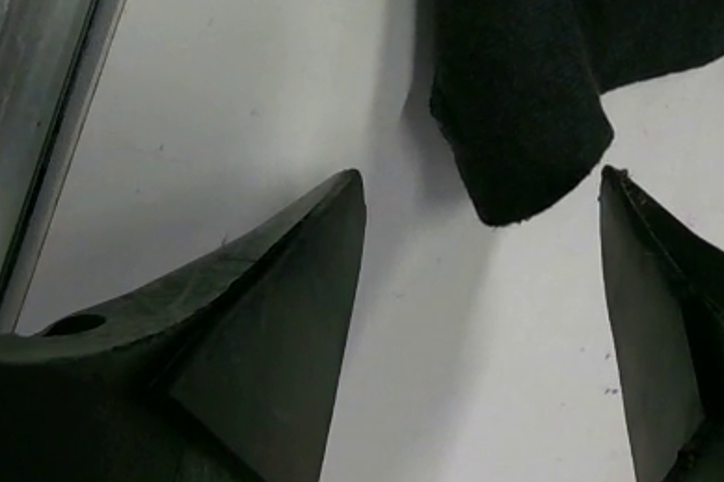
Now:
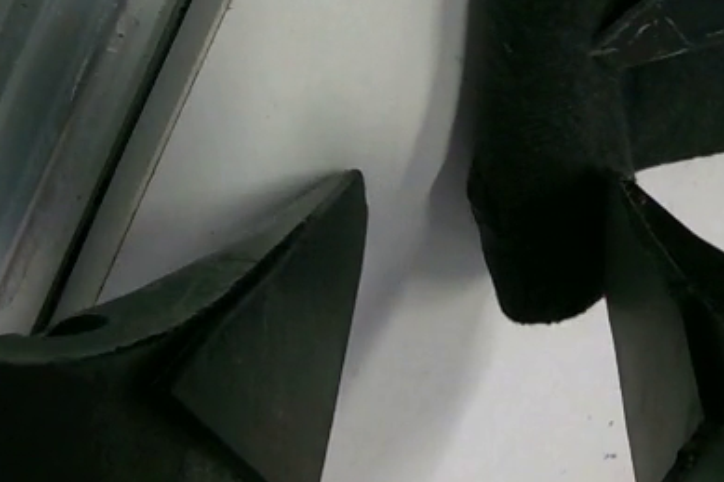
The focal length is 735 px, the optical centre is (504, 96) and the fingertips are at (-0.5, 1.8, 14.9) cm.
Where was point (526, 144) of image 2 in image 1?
[471, 51]
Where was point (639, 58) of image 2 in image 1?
out of view
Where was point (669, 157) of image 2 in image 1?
[639, 74]
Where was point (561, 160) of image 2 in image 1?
[506, 62]
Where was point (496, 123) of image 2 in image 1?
[443, 36]
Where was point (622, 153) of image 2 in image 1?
[577, 57]
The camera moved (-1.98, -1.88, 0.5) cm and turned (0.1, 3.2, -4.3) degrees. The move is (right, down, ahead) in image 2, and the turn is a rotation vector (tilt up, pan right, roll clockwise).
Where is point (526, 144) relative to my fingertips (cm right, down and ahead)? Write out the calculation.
Match in image 1: (471, 51)
Lens distortion: small
Without the rotation = (471, 51) rotated by (-0.1, -3.2, 4.3) degrees = (433, 48)
Parallax in y = 48 − 144 = -96 px
Pixels from centre = 48 − 96 = -48 px
Depth = (focal length × move down − pixels from centre × move ahead) ÷ parallax = (735 × (-1.88) − (-48) × 0.5) ÷ (-96) = (-1381.8 − (-24)) ÷ (-96) = -1357.8 ÷ (-96) = 14.1 cm
Right of the camera = (x − centre x) × depth ÷ focal length = (526 − 504) × 14.1 ÷ 735 = 0.4 cm
Down from the camera = (y − centre y) × depth ÷ focal length = (144 − 96) × 14.1 ÷ 735 = 0.9 cm
From the fingertips = (right, down, depth) − fingertips = (0.4, 0.9, 14.1) − (-0.5, 1.8, 14.9) = (0.9, -0.9, -0.8) cm
Is that point where the fingertips would close? maybe
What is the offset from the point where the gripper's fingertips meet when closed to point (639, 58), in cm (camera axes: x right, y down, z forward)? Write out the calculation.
Match in image 1: out of view, so can't triangulate
Estimated depth ≈ 15.6 cm
Right of the camera = (x − centre x) × depth ÷ focal length = (639 − 504) × 15.6 ÷ 735 = 2.9 cm
Down from the camera = (y − centre y) × depth ÷ focal length = (58 − 96) × 15.6 ÷ 735 = -0.8 cm
From the fingertips = (right, down, depth) − fingertips = (2.9, -0.8, 15.6) − (-0.5, 1.8, 14.9) = (3.4, -2.6, 0.7) cm
Is that point where the fingertips would close? no
